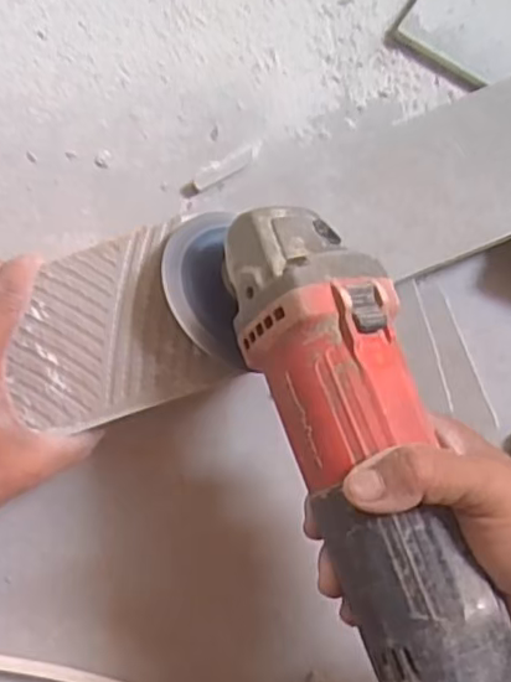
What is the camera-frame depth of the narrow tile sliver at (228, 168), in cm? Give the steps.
Edge pixels: (186, 187), (260, 146)
Physical size parallel to the image plane ≈ 5.4 cm
Apparent size = √((260 - 186)² + (187 - 146)²) = 85 px
Focal length ≈ 720 px
Distance = focal length · physical size / apparent size = 720 · 5.4 / 85 = 45.7 cm
